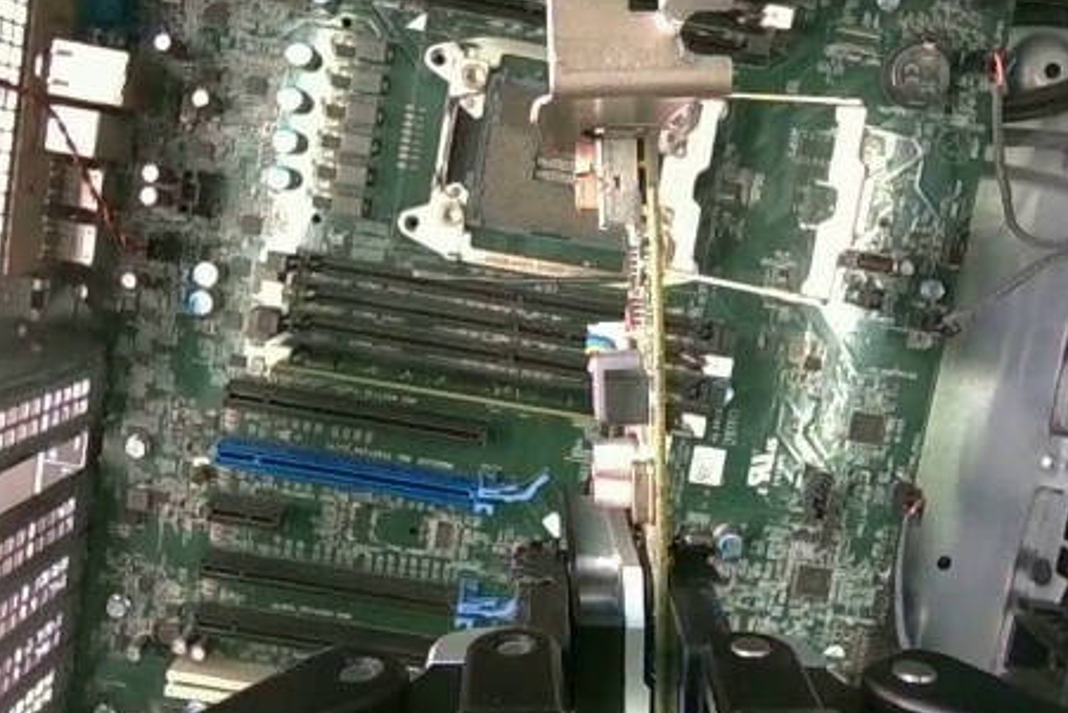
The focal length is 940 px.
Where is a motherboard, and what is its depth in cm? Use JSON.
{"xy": [363, 287], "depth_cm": 31.7}
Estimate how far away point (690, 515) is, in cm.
33.1
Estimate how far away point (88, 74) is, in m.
0.282
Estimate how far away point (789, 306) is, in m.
0.324
